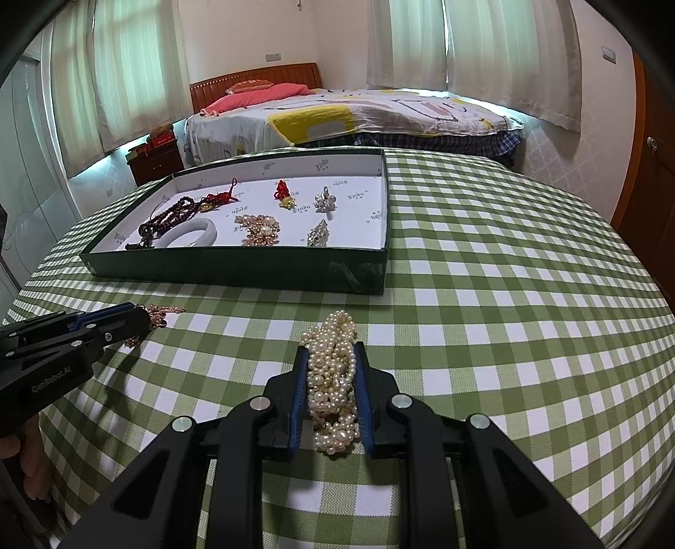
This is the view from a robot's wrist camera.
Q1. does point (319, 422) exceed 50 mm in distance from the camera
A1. yes

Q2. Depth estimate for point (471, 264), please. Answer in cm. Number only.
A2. 17.2

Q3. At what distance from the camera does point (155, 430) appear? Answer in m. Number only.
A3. 0.101

